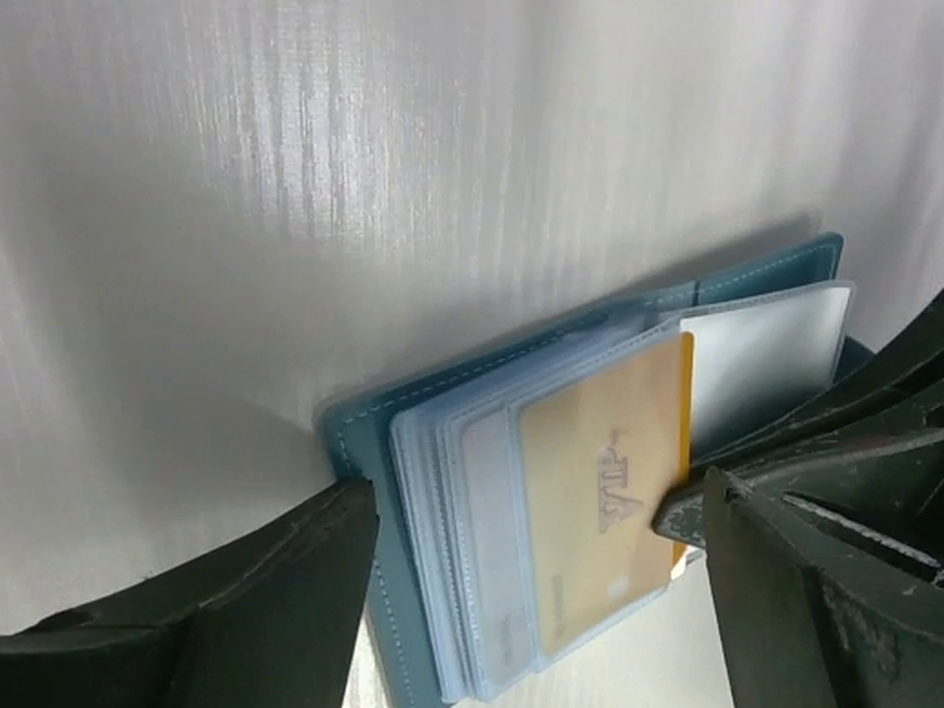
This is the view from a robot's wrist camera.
fingertip plane to the tan credit card (inches): 1
the card holder seen at [351, 426] L/R: left
